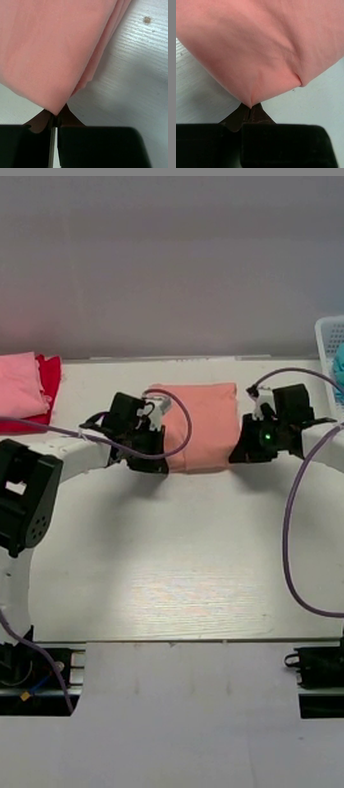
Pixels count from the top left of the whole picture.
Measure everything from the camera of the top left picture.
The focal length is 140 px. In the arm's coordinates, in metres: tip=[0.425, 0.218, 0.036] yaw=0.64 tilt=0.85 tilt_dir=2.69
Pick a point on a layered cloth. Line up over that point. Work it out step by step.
Layered cloth: at (36, 49)
Spot straight below the gripper: (66, 97)
Gap right in the picture ≈ -0.006 m
Gap up in the picture ≈ 0.053 m
Picture right, in the arm's axes = (cos(yaw), sin(yaw)) = (cos(0.64), sin(0.64)) = (0.802, 0.597)
Picture up, in the arm's axes = (-sin(yaw), cos(yaw)) = (-0.597, 0.802)
Move = gap right · picture right + gap up · picture up = -0.006 · (0.802, 0.597) + 0.053 · (-0.597, 0.802) = (-0.036, 0.039) m
Target = tip + move = (0.425, 0.218) + (-0.036, 0.039) = (0.389, 0.257) m
Distance to move = √((-0.036)² + 0.039²) = 0.053 m
Lined up before the move (within 0.02 m)? 0.053 ≥ 0.02, so no
